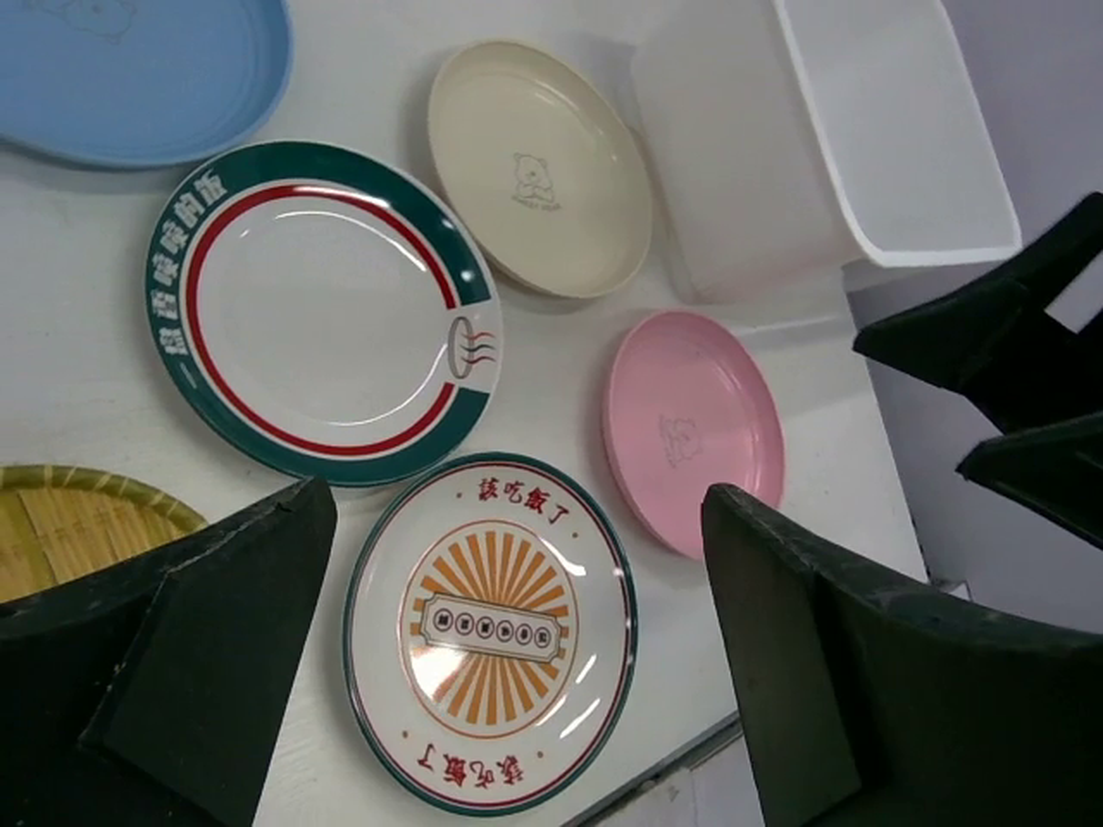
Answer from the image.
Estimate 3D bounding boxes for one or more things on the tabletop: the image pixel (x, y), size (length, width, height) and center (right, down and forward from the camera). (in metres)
1. white plate with orange stripes: [492, 622], [0.193, 0.185, 0.017], [-0.029, 0.125, 0.398] m

